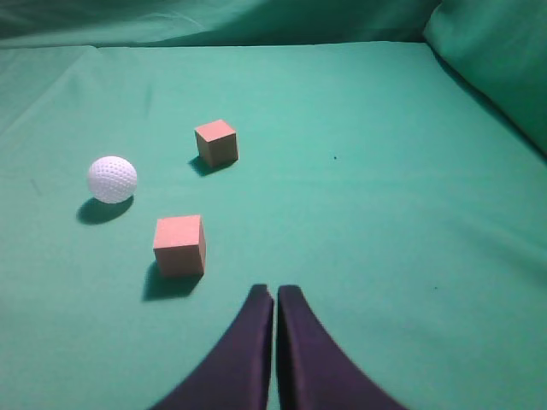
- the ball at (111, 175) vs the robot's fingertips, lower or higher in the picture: higher
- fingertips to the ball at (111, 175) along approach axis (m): 0.215
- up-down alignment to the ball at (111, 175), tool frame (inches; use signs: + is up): -2.2
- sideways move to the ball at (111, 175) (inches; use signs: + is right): -4.9
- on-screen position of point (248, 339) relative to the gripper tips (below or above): below
